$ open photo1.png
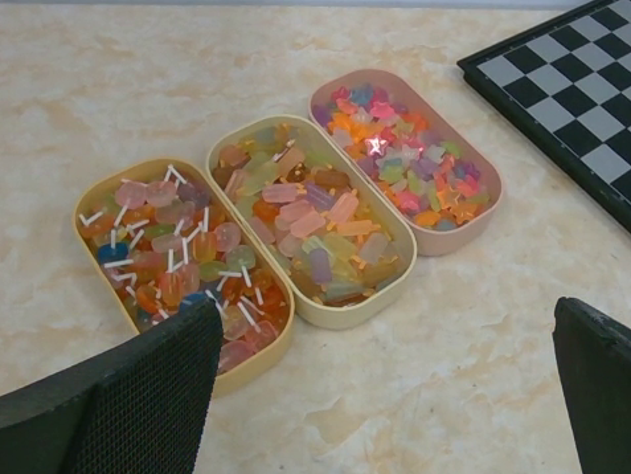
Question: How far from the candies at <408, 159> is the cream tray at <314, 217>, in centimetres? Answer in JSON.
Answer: {"value_cm": 10.2}

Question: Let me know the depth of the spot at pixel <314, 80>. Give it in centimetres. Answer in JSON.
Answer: {"value_cm": 58.0}

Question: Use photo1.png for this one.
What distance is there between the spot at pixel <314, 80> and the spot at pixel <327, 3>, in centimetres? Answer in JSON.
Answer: {"value_cm": 15.3}

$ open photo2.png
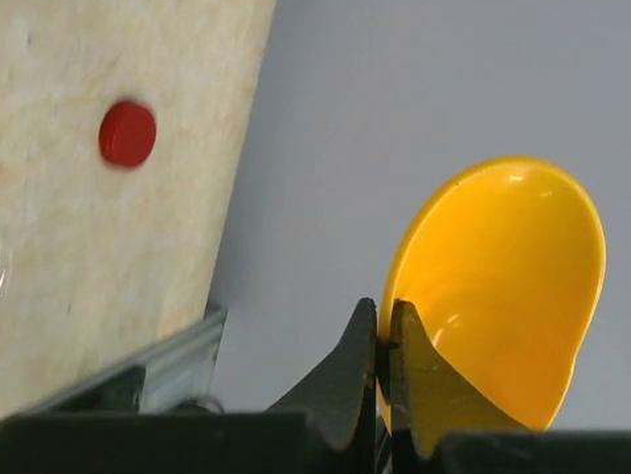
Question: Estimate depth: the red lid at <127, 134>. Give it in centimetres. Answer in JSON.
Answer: {"value_cm": 52.3}

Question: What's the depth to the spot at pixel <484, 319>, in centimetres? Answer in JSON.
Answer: {"value_cm": 15.7}

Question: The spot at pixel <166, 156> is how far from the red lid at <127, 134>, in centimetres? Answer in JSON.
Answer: {"value_cm": 9.2}

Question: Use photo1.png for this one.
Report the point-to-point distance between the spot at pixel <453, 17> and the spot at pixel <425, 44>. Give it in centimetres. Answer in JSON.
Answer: {"value_cm": 6.2}

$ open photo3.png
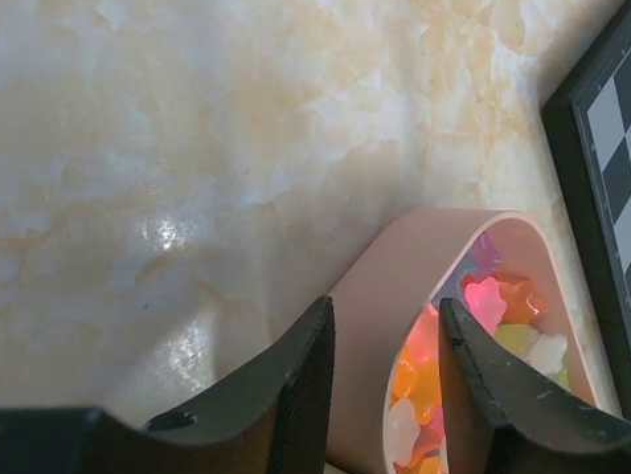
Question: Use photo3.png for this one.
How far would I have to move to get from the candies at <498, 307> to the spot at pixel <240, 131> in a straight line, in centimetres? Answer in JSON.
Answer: {"value_cm": 11.1}

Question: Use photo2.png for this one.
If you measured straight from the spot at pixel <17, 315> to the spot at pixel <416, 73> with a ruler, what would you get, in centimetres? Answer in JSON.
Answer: {"value_cm": 54.2}

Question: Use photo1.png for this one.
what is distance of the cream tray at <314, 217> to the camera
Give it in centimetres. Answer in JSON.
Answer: {"value_cm": 45.6}

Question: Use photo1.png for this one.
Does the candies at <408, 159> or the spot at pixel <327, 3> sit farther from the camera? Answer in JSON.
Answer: {"value": "spot at pixel <327, 3>"}

